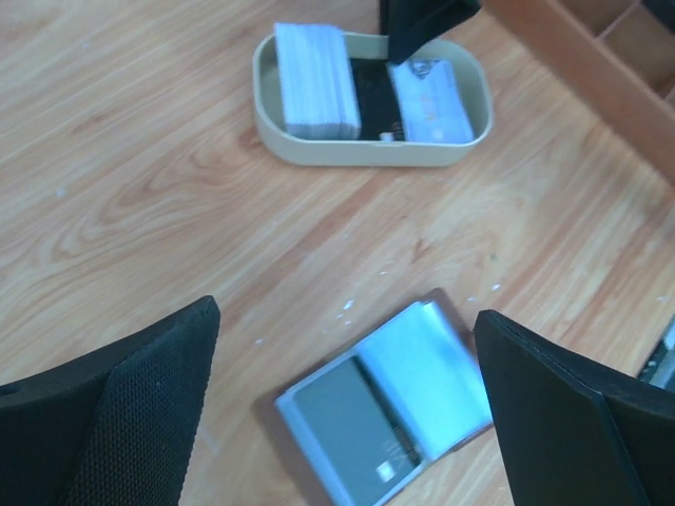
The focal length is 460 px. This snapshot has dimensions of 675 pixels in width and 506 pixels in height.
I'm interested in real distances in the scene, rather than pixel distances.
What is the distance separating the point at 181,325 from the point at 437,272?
0.274 meters

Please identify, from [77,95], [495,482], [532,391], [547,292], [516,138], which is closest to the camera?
[532,391]

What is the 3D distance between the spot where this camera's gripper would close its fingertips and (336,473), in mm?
185

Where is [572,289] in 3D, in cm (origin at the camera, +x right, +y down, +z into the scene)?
(20.2, 3.1, 38.5)

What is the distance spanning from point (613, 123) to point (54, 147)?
19.61 inches

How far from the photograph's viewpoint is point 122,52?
0.367m

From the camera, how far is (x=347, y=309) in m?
0.341

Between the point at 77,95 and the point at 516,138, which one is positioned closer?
the point at 77,95

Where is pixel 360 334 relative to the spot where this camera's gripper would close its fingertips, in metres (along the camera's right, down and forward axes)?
(0.014, 0.040, 0.187)

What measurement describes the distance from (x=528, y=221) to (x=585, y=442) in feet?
1.141

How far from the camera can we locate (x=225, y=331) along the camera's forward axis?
318mm

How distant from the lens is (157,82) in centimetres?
36.5

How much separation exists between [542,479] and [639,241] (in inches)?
15.94

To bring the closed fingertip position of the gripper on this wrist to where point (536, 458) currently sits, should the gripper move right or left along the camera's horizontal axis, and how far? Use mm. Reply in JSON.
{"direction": "right", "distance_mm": 41}

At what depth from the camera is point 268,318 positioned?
1.072 feet

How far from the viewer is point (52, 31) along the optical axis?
0.360 m

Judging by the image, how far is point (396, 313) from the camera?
347 millimetres

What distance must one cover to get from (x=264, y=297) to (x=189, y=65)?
0.665ft

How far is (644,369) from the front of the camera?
0.377 metres

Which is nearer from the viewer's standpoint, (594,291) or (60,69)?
(60,69)

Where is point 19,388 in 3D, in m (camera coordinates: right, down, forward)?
(-0.056, 0.024, 0.080)

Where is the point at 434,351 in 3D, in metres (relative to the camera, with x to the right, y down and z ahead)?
(0.069, 0.070, 0.323)

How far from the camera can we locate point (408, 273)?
0.359 m

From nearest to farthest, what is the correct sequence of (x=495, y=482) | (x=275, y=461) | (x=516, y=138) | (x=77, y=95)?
1. (x=275, y=461)
2. (x=495, y=482)
3. (x=77, y=95)
4. (x=516, y=138)

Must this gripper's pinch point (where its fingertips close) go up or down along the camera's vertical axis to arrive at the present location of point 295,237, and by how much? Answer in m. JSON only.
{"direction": "up", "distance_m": 0.032}

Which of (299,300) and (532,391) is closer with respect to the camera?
(532,391)

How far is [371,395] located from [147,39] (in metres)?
0.332
